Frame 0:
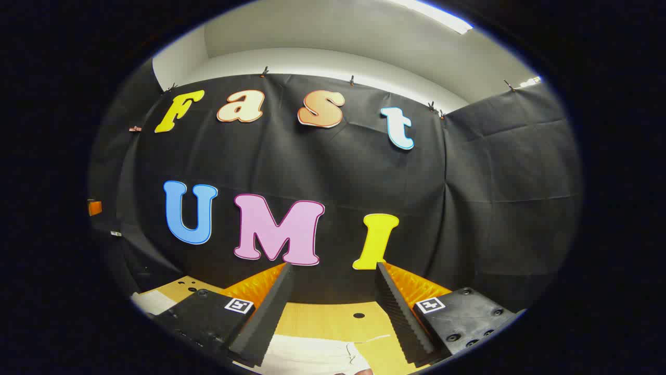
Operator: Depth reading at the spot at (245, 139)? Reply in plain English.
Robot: Depth: 57.2 centimeters.
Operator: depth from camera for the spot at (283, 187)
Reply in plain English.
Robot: Looks like 60.3 centimeters.
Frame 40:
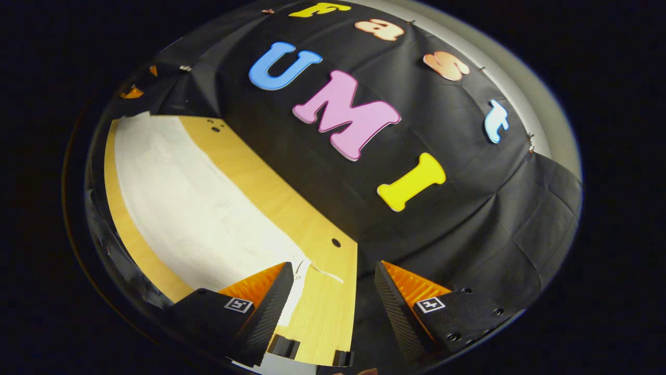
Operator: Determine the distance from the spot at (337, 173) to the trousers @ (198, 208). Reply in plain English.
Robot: My estimate is 54.0 centimeters.
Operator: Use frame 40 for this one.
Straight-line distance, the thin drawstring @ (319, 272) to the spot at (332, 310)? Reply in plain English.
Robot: approx 16.2 centimeters
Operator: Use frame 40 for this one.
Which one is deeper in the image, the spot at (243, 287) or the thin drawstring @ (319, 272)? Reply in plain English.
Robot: The thin drawstring @ (319, 272) lies farther out.
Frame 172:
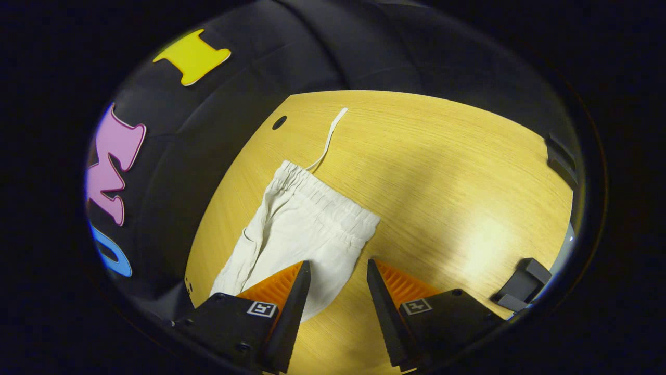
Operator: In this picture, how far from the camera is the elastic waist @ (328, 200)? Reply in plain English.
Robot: About 20.7 centimeters from the camera.
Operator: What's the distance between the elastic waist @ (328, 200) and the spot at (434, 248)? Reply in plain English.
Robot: 13.8 centimeters or so.
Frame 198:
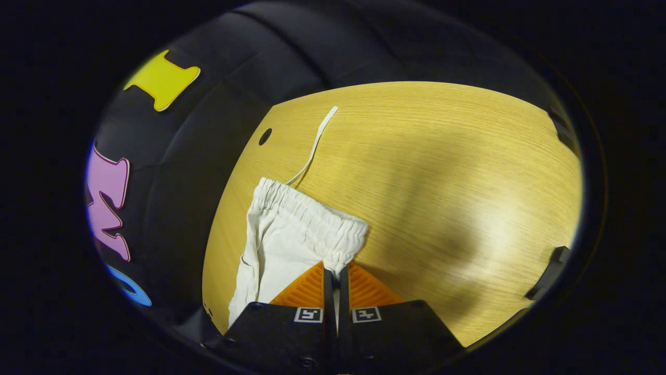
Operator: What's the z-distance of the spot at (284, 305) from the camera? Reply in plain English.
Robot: I'd estimate 6.7 centimeters.
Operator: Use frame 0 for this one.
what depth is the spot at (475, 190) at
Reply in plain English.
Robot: 62.9 centimeters from the camera.
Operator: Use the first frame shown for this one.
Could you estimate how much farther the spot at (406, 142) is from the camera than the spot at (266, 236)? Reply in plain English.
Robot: Roughly 14.4 centimeters farther from the camera.
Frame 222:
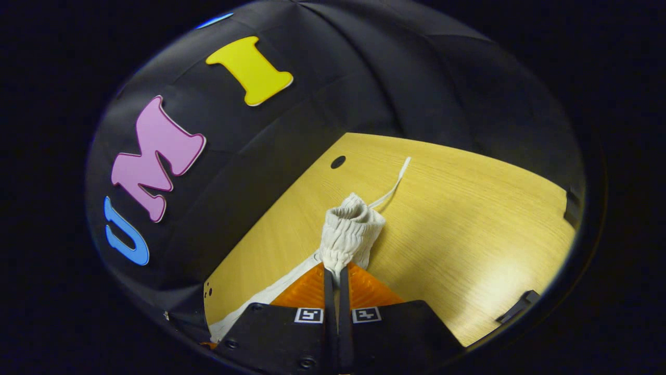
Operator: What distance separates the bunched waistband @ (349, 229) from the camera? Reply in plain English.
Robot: Maybe 14.6 centimeters.
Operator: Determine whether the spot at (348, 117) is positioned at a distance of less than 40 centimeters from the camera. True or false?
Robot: false
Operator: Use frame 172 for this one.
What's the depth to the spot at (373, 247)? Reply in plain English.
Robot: Depth: 16.8 centimeters.
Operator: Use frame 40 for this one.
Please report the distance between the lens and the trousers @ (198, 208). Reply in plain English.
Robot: The trousers @ (198, 208) sits about 33.4 centimeters away.
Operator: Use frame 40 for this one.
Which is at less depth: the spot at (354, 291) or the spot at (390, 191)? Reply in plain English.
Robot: The closer one is the spot at (354, 291).
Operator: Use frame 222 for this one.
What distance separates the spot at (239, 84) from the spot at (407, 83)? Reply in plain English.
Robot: Looks like 61.5 centimeters.
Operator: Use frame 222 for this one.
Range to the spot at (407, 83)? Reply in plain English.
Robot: The depth is 49.0 centimeters.
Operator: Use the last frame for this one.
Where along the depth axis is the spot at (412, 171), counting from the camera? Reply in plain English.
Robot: Looks like 31.2 centimeters.
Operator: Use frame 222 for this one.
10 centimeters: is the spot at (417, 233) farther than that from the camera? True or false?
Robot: true
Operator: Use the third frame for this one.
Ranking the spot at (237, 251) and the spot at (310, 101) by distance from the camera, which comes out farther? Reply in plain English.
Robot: The spot at (310, 101), it's more distant.
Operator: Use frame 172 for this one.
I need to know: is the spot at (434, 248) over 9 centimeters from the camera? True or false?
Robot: true
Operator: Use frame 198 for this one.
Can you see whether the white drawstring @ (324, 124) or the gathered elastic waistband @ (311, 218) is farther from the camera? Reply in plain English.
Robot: It would be the white drawstring.
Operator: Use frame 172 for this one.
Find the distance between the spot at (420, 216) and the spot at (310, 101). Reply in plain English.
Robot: 42.9 centimeters or so.
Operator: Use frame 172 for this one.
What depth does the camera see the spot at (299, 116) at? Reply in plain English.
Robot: Around 38.6 centimeters.
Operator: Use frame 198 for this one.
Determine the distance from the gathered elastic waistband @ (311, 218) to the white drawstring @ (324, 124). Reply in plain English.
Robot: approx 18.2 centimeters
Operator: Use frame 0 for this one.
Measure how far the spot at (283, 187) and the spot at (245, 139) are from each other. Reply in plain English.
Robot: Close to 27.6 centimeters.
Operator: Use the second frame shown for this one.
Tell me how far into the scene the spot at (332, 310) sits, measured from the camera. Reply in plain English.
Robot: Maybe 38.6 centimeters.
